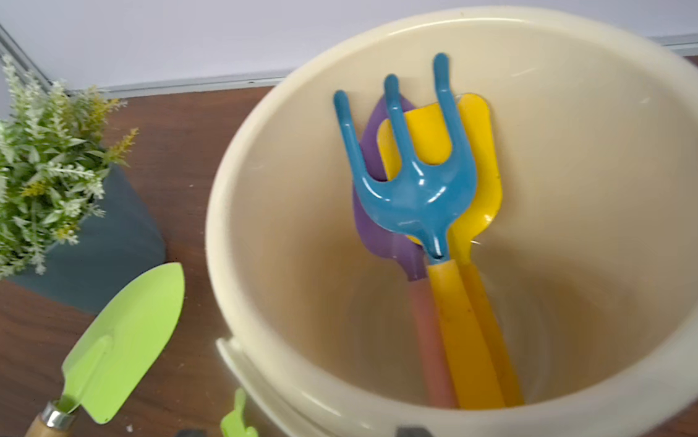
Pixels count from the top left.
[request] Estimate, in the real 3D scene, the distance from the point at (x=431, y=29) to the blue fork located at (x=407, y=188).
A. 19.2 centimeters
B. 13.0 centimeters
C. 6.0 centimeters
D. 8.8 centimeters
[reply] D
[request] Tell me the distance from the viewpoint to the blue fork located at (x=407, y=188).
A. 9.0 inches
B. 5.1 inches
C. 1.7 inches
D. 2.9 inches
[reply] A
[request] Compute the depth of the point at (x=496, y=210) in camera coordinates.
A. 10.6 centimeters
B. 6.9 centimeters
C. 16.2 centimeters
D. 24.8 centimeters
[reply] D
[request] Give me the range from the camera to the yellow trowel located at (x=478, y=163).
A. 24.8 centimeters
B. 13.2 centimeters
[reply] A
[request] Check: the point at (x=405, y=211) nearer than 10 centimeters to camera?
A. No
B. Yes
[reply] A
